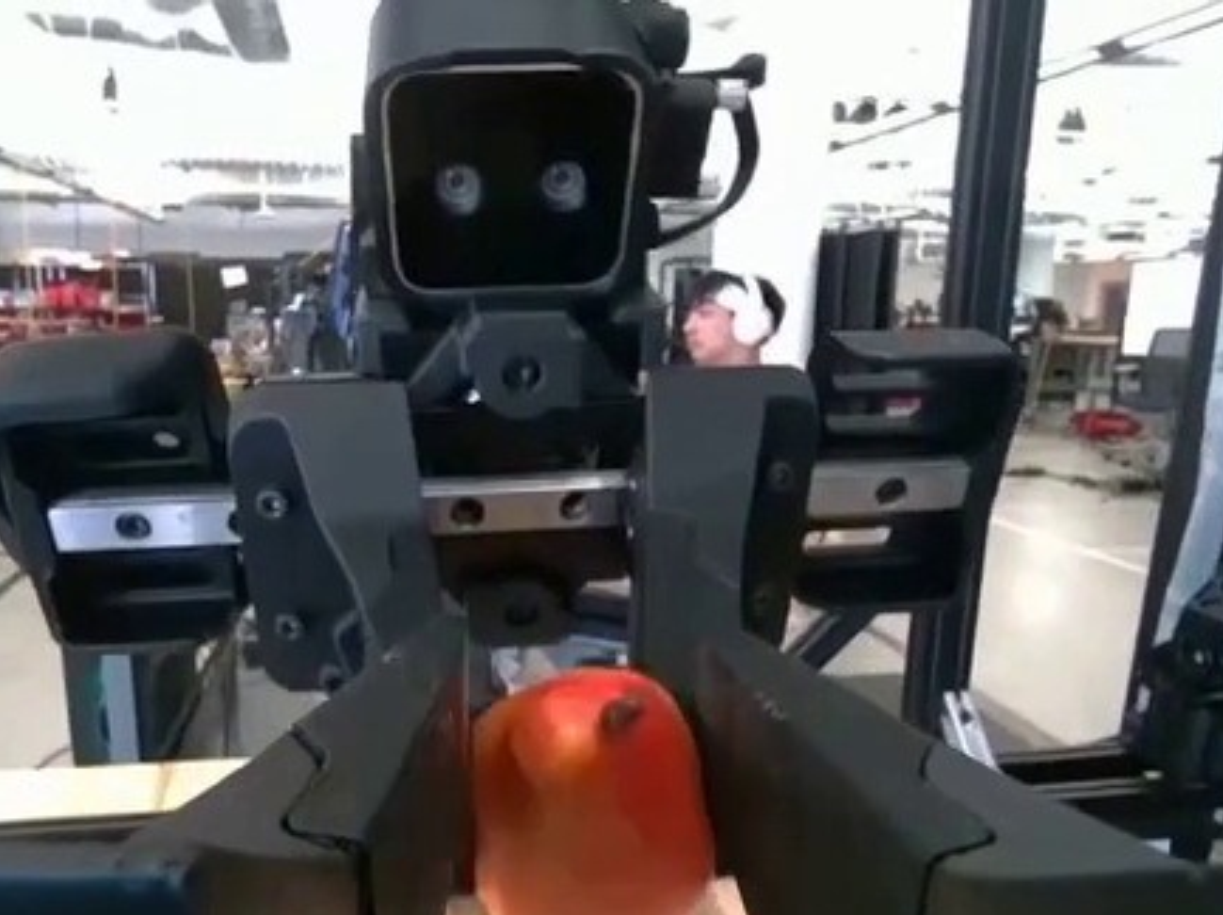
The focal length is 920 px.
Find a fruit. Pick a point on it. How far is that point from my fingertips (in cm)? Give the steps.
Where the fingertips would meet: at (581, 675), depth ≈ 11.0 cm
Fruit: at (588, 792), depth ≈ 9.3 cm
Ahead = object depth - fingertip depth = 9.3 - 11.0 = -1.7 cm
Right of the fingertips ≈ -0.1 cm
Down from the fingertips ≈ 0.9 cm
Straight-line distance = √(ahead² + right² + down²) = √((-1.7)² + (-0.1)² + 0.9²) = 1.9 cm
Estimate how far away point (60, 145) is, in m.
4.99
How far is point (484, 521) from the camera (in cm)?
16.9
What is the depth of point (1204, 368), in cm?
218.5
